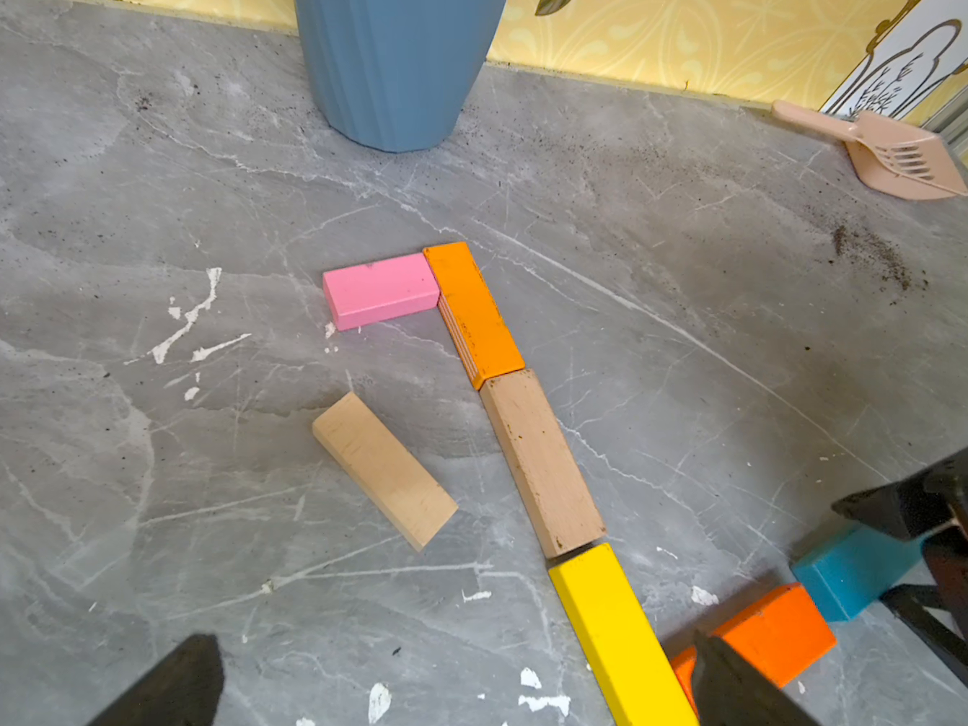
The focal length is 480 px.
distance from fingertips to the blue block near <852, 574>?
26.5 centimetres.
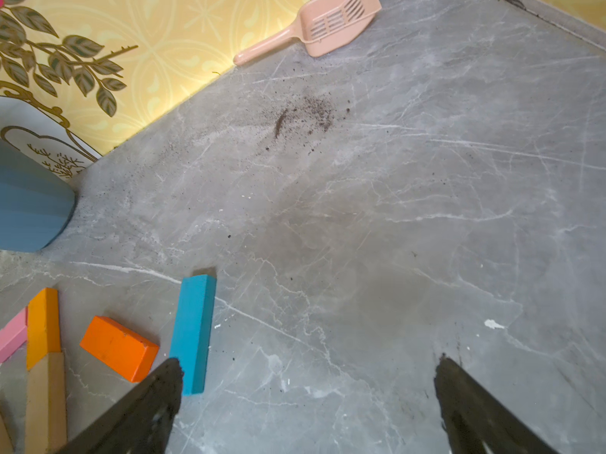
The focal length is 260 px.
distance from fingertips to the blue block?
16.2 centimetres.
